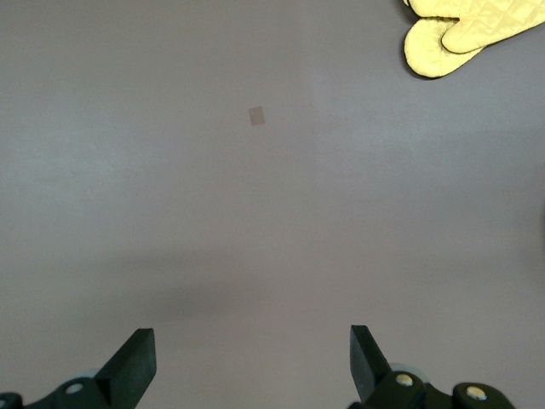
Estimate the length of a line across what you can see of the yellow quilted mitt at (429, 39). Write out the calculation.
True size ~ 10.0 cm
Edge pixels: (416, 24), (455, 69)
Size in pixels = sqrt((455 - 416)**2 + (69 - 24)**2) = 60 px
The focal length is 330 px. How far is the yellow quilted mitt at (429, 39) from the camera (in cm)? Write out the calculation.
Distance from the camera = focal length * true size / size in pixels = 330 * 10.0 / 60 = 55.0 cm
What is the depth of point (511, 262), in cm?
58.2
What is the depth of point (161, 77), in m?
0.57
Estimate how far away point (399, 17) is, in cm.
55.5
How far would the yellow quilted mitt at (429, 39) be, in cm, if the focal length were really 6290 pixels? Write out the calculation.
Distance from the camera = focal length * true size / size in pixels = 6290 * 10.0 / 60 = 1048.3 cm
